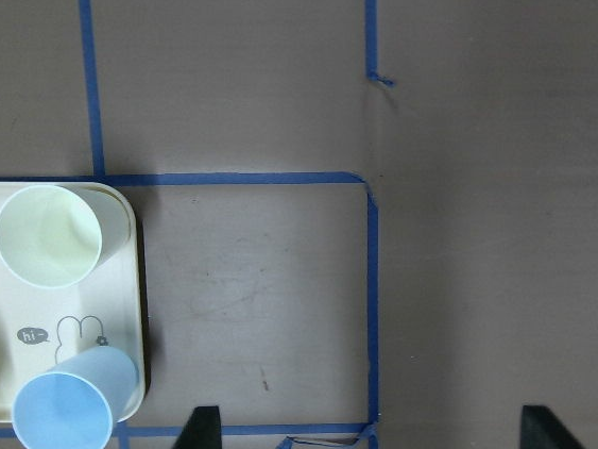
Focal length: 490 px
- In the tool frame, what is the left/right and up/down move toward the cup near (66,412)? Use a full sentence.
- Aligning the claw with the cup near (66,412) in gripper coordinates takes 250 millimeters left and 123 millimeters down.
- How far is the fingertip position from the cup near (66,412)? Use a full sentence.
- The gap between the jaw tips and the cup near (66,412) is about 377 millimeters.
